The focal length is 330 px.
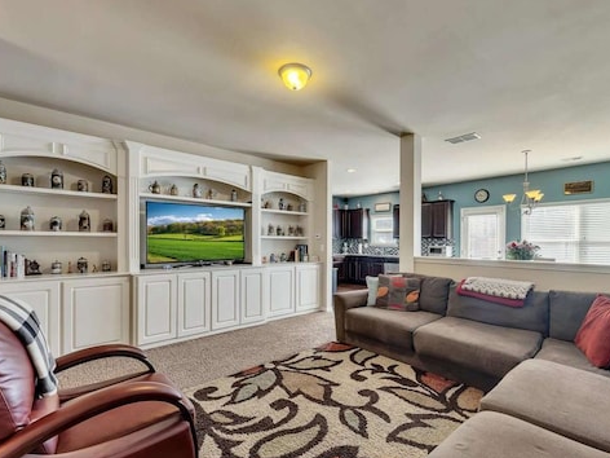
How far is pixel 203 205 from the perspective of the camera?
174 inches

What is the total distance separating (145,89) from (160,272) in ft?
6.36

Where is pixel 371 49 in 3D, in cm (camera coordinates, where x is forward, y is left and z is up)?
(229, -47, 126)

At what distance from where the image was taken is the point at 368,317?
3.32 meters

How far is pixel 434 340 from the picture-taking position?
2677mm

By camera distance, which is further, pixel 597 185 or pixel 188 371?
pixel 597 185

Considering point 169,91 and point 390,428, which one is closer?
point 390,428

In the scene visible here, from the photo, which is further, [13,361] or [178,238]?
[178,238]

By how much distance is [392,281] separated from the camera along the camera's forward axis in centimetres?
364

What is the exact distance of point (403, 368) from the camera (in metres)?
2.96

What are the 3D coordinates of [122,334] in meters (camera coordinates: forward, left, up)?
(3.58, 1.96, -1.14)

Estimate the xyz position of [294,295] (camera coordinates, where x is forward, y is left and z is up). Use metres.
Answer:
(5.16, 0.16, -1.06)

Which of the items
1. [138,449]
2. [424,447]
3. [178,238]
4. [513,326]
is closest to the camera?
[138,449]

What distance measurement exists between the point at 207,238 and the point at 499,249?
6.06 meters

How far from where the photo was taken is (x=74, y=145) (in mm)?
3437

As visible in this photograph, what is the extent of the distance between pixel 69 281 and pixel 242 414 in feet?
7.40

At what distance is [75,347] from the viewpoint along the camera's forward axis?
3.30m

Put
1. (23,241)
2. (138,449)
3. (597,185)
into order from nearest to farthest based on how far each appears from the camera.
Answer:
1. (138,449)
2. (23,241)
3. (597,185)

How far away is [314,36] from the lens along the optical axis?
85.1 inches

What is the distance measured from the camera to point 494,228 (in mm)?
7072

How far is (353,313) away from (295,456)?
5.93 feet

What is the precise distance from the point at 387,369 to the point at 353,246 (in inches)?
273

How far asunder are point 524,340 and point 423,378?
85 cm
